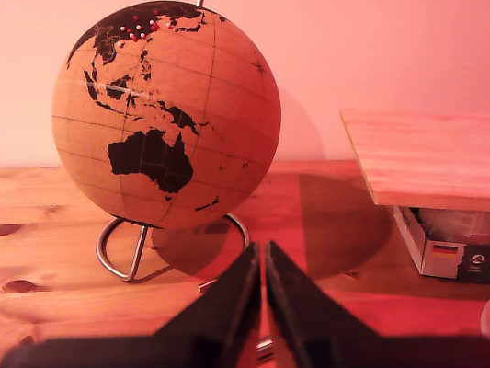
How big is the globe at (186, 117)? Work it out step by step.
Physical span ~ 22.1 cm
Edge pixels: (55, 91), (278, 136)
Span in the image = sqrt((278 - 55)**2 + (136 - 91)**2) = 227 px
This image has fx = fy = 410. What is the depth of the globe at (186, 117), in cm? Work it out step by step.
Depth = focal length * physical span / span in the image = 410 * 22.1 / 227 = 39.9 cm
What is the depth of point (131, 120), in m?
0.370
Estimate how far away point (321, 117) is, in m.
0.796
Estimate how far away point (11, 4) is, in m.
0.637
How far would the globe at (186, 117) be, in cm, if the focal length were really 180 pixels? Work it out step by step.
Depth = focal length * physical span / span in the image = 180 * 22.1 / 227 = 17.5 cm
